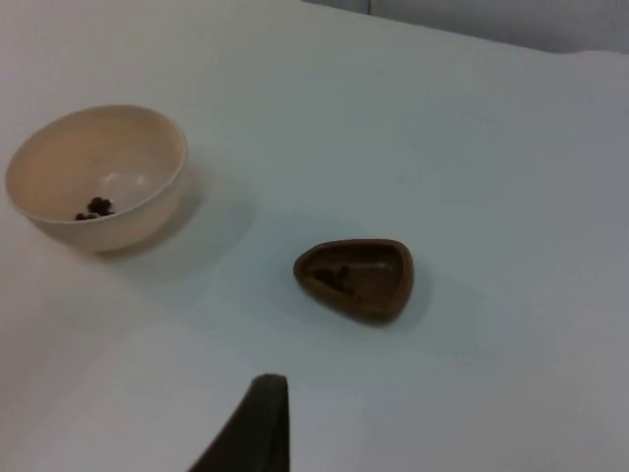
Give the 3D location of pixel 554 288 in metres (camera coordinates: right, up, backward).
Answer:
(0.188, -0.028, -0.469)

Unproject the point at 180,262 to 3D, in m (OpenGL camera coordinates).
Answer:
(-0.111, -0.007, -0.502)

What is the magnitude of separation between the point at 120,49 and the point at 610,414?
2.110ft

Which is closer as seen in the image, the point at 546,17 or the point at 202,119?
the point at 202,119

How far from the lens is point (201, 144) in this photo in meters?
0.603

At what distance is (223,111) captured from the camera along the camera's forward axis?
637 millimetres

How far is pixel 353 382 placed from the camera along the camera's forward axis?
422mm

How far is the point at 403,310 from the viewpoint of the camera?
18.02 inches

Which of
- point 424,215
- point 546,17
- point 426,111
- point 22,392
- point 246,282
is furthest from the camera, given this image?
point 546,17

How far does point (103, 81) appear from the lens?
68.3 cm

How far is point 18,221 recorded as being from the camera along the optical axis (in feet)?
1.770

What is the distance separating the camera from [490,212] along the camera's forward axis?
52.6 centimetres

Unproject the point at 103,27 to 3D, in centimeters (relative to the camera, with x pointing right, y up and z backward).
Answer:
(-26.4, 28.6, -76.3)

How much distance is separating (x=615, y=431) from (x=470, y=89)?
0.388 meters

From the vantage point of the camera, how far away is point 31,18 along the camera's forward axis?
78.5cm

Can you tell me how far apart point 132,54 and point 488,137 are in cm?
42.5

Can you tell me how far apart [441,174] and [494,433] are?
0.253 metres

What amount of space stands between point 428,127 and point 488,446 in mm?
334

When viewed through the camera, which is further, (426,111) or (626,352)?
(426,111)

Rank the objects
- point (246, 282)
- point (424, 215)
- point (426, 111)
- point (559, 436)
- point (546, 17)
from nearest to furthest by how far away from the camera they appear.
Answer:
1. point (559, 436)
2. point (246, 282)
3. point (424, 215)
4. point (426, 111)
5. point (546, 17)

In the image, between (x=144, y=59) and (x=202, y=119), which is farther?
(x=144, y=59)

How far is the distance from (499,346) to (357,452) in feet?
0.433

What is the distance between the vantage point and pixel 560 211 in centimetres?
52.3
